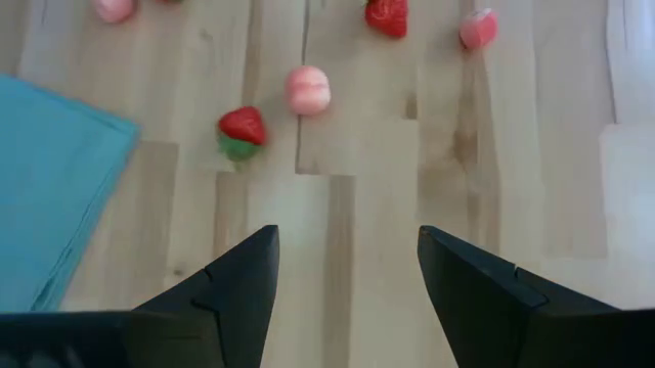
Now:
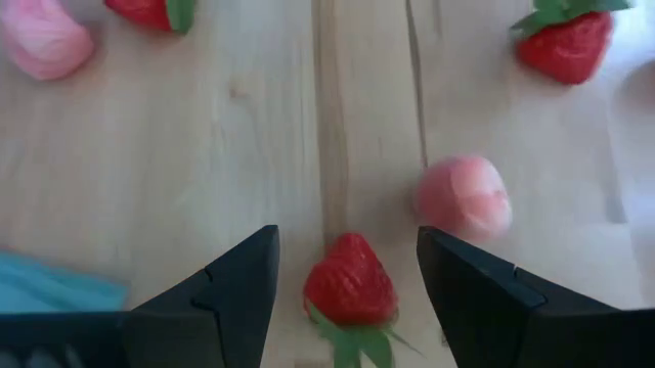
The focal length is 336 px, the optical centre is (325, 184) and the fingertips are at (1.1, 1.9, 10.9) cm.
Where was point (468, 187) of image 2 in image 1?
[300, 79]
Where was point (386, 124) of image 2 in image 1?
[283, 56]
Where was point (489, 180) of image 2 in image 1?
[316, 78]
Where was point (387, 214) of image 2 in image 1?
[275, 103]
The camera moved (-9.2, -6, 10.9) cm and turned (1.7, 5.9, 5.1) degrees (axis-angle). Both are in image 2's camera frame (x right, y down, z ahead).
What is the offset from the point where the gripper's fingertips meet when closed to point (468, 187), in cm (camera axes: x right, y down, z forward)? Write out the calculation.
In image 1: (300, 79)
Lens distortion: small
With the camera's turn undone = (300, 79) rotated by (-1.7, -5.9, -5.1) degrees = (256, 93)
Shift in x = 256 − 468 = -212 px
Pixels from centre = 256 − 325 = -69 px
Depth = (focal length × move right − pixels from centre × move ahead) ÷ shift = (336 × (-9.2) − (-69) × 10.9) ÷ (-212) = (-3091.2 − (-752.1)) ÷ (-212) = -2339.1 ÷ (-212) = 11.0 cm
Right of the camera = (x − centre x) × depth ÷ focal length = (468 − 325) × 11.0 ÷ 336 = 4.7 cm
Down from the camera = (y − centre y) × depth ÷ focal length = (187 − 184) × 11.0 ÷ 336 = 0.1 cm
From the fingertips = (right, down, depth) − fingertips = (4.7, 0.1, 11.0) − (1.1, 1.9, 10.9) = (3.6, -1.8, 0.1) cm
Between the fingers? maybe
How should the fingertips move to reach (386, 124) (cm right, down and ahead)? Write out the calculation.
In image 1: (283, 56)
Lens distortion: small
With the camera's turn undone = (283, 56) rotated by (-1.7, -5.9, -5.1) degrees = (237, 71)
Shift in x = 237 − 386 = -149 px
Pixels from centre = 237 − 325 = -88 px
Depth = (focal length × move right − pixels from centre × move ahead) ÷ shift = (336 × (-9.2) − (-88) × 10.9) ÷ (-149) = (-3091.2 − (-959.2)) ÷ (-149) = -2132 ÷ (-149) = 14.3 cm
Right of the camera = (x − centre x) × depth ÷ focal length = (386 − 325) × 14.3 ÷ 336 = 2.6 cm
Down from the camera = (y − centre y) × depth ÷ focal length = (124 − 184) × 14.3 ÷ 336 = -2.6 cm
From the fingertips = (right, down, depth) − fingertips = (2.6, -2.6, 14.3) − (1.1, 1.9, 10.9) = (1.5, -4.5, 3.4) cm
Between the fingers? no
